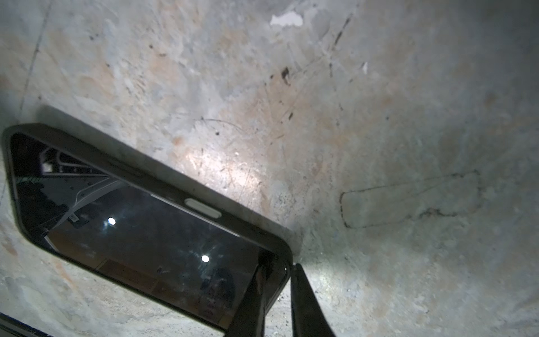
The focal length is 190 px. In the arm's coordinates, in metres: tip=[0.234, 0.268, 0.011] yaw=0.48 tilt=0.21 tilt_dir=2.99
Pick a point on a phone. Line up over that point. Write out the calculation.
Phone: at (104, 215)
Where the gripper would land: (275, 269)
Offset right in the picture ~ -0.099 m
Offset up in the picture ~ 0.019 m
Picture right, in the arm's axes = (cos(yaw), sin(yaw)) = (cos(0.48), sin(0.48)) = (0.887, 0.462)
Picture up, in the arm's axes = (-sin(yaw), cos(yaw)) = (-0.462, 0.887)
Move = offset right * picture right + offset up * picture up = -0.099 * (0.887, 0.462) + 0.019 * (-0.462, 0.887) = (-0.097, -0.029) m
New position = tip + move = (0.234, 0.268) + (-0.097, -0.029) = (0.137, 0.239) m
Length of the move = sqrt((-0.097)**2 + (-0.029)**2) = 0.101 m
Lined up before the move (within 0.02 m)? 0.101 >= 0.02, so no
